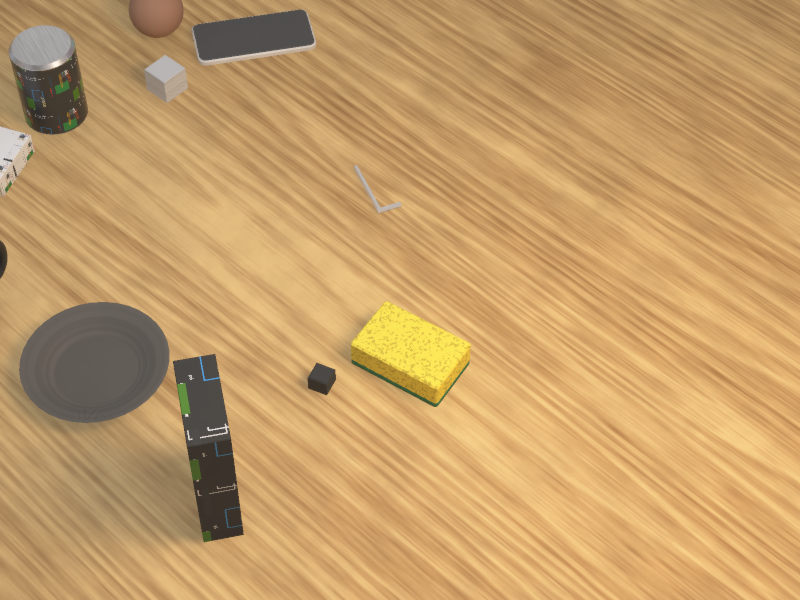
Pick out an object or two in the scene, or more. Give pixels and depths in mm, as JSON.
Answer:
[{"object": "phone", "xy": [253, 37], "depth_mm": 1864}, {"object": "hex key", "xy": [371, 194], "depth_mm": 1710}]

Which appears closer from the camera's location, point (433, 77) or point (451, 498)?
point (451, 498)

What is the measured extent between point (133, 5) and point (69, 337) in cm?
47.1

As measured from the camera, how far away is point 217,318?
1604mm

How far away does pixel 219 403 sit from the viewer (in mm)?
1334

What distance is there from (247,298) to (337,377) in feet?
0.47

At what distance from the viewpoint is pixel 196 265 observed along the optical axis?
5.409 ft

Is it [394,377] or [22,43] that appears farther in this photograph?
[22,43]

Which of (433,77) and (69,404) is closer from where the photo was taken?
(69,404)

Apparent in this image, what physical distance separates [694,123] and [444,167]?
0.31 metres

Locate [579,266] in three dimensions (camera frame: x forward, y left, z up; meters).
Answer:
(1.657, -0.197, 0.037)

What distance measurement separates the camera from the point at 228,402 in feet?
5.05

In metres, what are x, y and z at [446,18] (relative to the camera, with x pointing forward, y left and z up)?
(1.903, -0.059, 0.355)

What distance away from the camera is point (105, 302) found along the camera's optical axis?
1590mm

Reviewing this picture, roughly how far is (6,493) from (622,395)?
623mm

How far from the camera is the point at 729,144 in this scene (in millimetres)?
1775

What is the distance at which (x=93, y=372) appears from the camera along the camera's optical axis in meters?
1.55

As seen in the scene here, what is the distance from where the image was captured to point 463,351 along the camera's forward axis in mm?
1539
